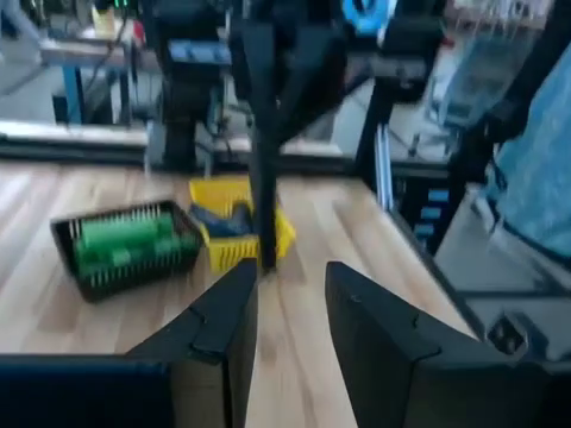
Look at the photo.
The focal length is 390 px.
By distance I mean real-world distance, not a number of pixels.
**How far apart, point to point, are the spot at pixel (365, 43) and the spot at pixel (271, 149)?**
9.6 centimetres

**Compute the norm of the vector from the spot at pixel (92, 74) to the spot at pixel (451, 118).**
281.7 centimetres

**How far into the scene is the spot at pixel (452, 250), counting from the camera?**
224.6 centimetres

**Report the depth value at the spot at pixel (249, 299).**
8.1 centimetres

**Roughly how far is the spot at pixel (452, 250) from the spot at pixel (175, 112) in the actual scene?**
198.9 centimetres

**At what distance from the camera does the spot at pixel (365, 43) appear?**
24.5 centimetres

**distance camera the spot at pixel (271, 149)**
21.4 centimetres

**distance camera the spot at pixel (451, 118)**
335.6 centimetres

